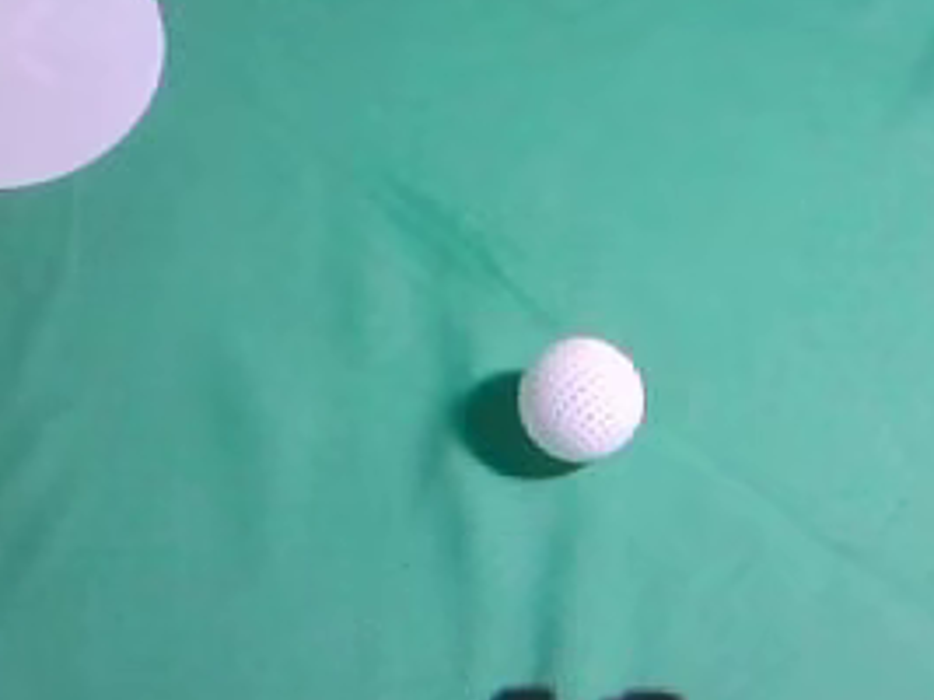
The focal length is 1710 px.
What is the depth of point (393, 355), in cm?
59.6
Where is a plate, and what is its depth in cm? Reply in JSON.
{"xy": [5, 50], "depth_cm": 66.1}
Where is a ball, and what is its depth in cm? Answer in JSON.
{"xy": [582, 400], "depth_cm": 54.3}
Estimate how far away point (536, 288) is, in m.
0.61
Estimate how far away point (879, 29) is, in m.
0.66
